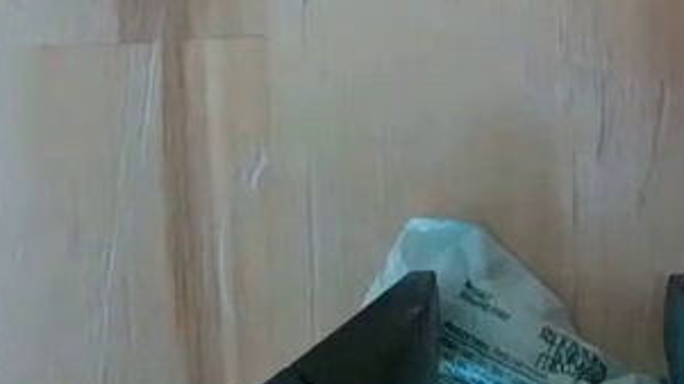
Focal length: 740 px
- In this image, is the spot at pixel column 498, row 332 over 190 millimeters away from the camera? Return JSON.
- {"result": false}
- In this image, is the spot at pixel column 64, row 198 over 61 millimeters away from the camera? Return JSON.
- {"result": true}
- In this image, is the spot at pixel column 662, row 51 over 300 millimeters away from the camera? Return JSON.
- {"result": false}
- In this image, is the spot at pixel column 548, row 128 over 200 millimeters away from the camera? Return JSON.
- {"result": false}
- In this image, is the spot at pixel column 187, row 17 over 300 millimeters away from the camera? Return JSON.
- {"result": false}
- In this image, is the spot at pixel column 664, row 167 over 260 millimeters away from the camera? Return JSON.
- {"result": false}
